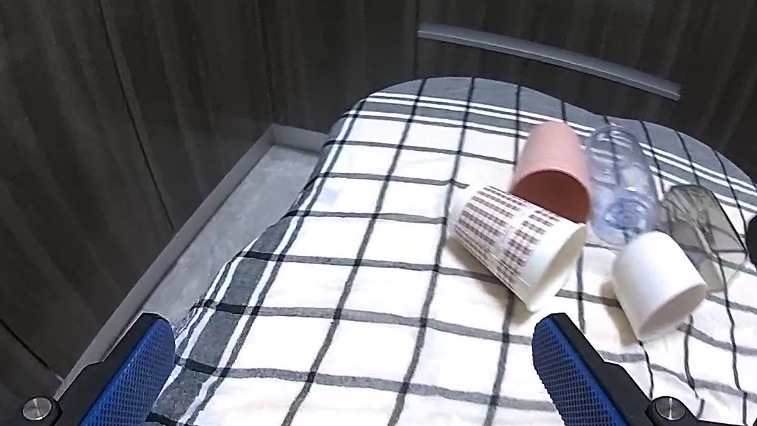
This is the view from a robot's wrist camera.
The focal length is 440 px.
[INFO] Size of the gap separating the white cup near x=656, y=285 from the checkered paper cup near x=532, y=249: 2.9 centimeters
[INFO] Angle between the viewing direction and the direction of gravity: 46°
